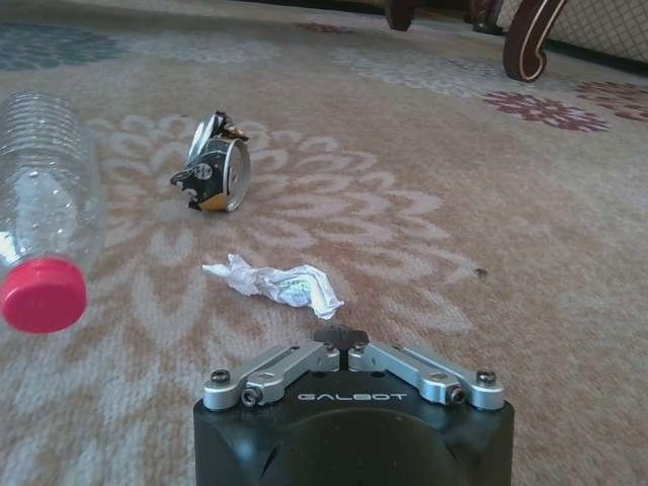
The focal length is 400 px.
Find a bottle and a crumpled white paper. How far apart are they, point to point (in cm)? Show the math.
Bottle: at (47, 203), depth ≈ 20.0 cm
Crumpled white paper: at (275, 285), depth ≈ 23.2 cm
Difference across the image ≈ 12.2 cm
Depth difference = 23.2 - 20.0 = 3.2 cm
Total distance = √(difference across the image² + depth difference²) = √(12.2² + 3.2²) = 12.6 cm
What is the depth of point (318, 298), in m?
0.223
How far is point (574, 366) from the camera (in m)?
0.218
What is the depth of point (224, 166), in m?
0.274
